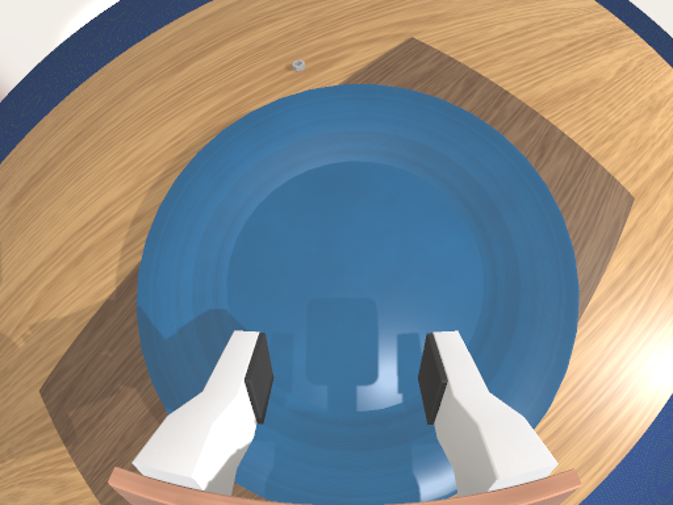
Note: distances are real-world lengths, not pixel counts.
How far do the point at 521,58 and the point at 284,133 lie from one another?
240 millimetres

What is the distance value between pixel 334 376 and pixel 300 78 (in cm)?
23.1

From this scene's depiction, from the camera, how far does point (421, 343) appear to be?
0.555 feet

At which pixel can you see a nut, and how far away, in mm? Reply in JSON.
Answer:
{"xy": [299, 65], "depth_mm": 255}

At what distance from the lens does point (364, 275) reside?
0.606 feet

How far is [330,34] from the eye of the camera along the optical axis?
26.8 cm

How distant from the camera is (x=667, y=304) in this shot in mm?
157

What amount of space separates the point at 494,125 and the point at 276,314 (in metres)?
0.205

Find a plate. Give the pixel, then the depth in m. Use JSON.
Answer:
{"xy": [358, 283], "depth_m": 0.183}

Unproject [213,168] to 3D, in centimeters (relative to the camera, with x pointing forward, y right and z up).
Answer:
(20.4, -8.2, 5.6)

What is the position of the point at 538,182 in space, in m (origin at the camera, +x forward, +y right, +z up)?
(0.174, 0.126, 0.044)

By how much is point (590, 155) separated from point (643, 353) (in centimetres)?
15.8

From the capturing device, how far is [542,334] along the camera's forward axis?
0.496ft

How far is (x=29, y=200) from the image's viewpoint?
0.251 metres

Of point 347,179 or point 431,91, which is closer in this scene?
point 347,179

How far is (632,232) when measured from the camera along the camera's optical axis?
17.9cm

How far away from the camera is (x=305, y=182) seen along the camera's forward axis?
208mm
